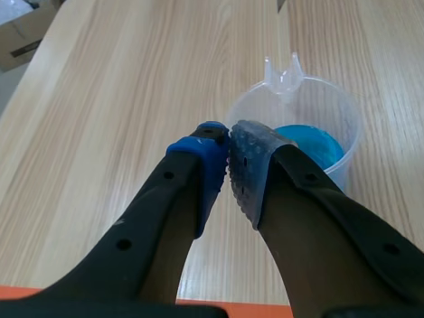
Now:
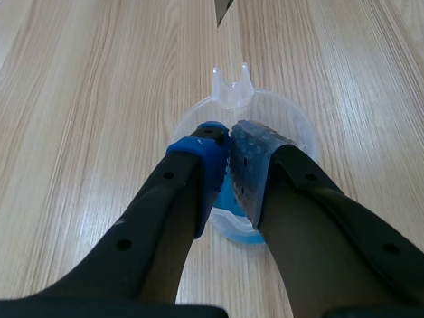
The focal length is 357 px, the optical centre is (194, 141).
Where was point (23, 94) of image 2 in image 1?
[86, 83]
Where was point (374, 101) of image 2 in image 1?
[420, 95]
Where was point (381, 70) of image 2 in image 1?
out of view
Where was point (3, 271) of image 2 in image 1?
[68, 235]
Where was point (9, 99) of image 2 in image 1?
[74, 88]
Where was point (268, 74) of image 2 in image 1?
[316, 68]
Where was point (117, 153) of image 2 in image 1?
[171, 137]
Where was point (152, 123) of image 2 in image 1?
[203, 111]
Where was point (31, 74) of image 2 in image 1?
[93, 66]
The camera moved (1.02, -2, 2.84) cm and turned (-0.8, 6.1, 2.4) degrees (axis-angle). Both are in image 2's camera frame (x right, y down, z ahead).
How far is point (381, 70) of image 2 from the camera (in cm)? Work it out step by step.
Same point in image 1: out of view, so can't triangulate
Estimated depth ≈ 33.6 cm
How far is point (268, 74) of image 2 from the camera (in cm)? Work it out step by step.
Same point in image 1: (316, 68)
Lens distortion: small
With the camera's turn undone = (316, 68) rotated by (0.8, -6.1, -2.4) degrees = (272, 61)
Parallax in y = 61 - 74 = -13 px
Pixels from centre = 61 - 141 = -80 px
Depth = (focal length · move down - pixels from centre · move ahead) / parallax = (357 · (-2) - (-80) · 2.84) / (-13) = (-714 - (-227.2)) / (-13) = -486.8 / (-13) = 37.4 cm
